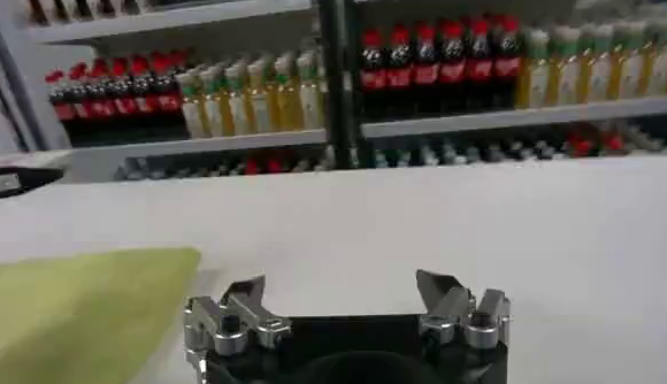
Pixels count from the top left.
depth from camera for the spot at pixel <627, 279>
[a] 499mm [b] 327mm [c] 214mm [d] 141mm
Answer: b
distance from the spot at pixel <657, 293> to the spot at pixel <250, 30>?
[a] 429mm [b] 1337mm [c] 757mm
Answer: b
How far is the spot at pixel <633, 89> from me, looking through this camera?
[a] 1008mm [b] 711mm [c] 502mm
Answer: a
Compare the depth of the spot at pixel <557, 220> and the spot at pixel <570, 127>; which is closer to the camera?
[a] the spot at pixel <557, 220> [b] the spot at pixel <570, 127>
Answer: a
